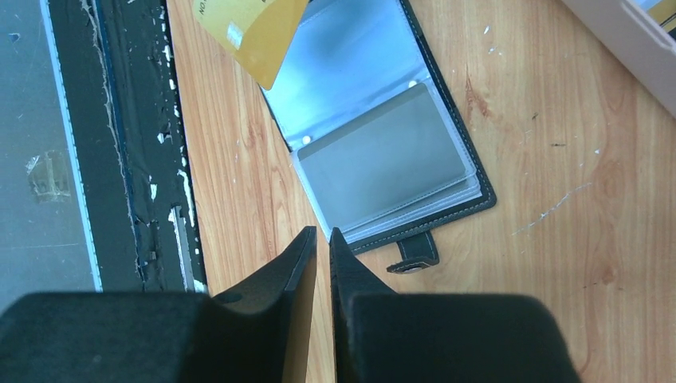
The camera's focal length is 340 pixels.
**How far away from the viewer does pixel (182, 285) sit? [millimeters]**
282mm.

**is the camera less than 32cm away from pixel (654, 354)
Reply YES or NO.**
YES.

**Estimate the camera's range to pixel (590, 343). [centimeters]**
18.2cm.

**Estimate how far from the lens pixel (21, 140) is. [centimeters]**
32.4cm.

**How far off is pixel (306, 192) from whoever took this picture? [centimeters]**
21.5cm.

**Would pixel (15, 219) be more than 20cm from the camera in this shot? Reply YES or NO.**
YES.

